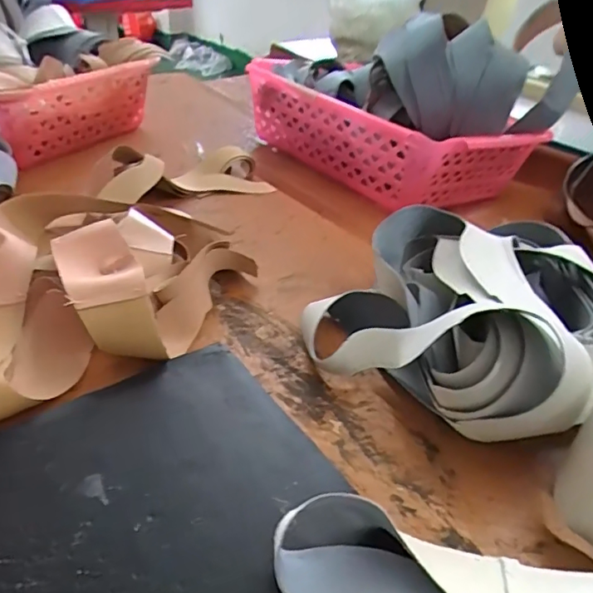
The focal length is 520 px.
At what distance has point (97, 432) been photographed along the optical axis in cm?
36.8

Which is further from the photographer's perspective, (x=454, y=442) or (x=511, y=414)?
(x=454, y=442)

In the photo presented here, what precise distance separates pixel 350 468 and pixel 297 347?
13.3cm

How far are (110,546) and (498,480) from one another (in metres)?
0.27

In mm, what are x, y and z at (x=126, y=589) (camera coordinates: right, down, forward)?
(-94, 162, 290)

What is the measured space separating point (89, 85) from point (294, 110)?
28.2 centimetres

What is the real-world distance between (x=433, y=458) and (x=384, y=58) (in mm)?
502

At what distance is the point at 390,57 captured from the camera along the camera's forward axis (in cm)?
65.9

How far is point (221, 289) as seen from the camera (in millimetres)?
546

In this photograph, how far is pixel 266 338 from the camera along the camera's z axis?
491 mm

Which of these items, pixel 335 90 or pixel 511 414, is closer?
pixel 511 414

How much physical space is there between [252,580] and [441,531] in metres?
0.13

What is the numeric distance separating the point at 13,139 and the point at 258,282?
0.40 meters

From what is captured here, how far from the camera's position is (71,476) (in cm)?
33.9

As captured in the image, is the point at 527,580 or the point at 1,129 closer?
the point at 527,580

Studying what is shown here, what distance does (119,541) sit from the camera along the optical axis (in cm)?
31.0

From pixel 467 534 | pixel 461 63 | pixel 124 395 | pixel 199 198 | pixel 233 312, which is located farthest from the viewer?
pixel 199 198

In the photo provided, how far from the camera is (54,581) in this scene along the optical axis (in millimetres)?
290

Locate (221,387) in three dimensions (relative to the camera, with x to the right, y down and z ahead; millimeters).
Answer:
(-59, 72, 412)

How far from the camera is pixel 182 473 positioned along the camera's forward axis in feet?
1.14

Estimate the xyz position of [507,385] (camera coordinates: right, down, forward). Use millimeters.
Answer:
(144, 61, 357)

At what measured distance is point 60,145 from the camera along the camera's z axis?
0.76 meters

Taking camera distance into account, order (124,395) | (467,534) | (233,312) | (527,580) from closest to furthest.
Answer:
(527,580) < (467,534) < (124,395) < (233,312)
